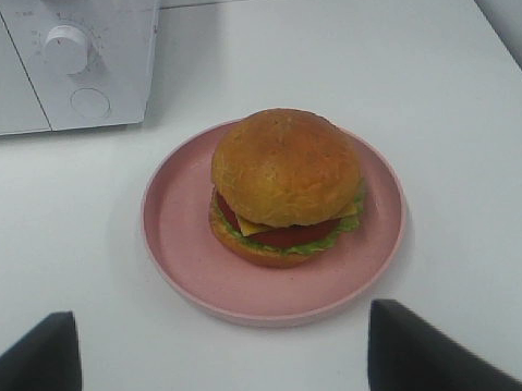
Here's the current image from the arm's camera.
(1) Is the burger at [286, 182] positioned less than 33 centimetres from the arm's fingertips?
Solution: yes
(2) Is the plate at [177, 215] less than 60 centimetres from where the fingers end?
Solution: yes
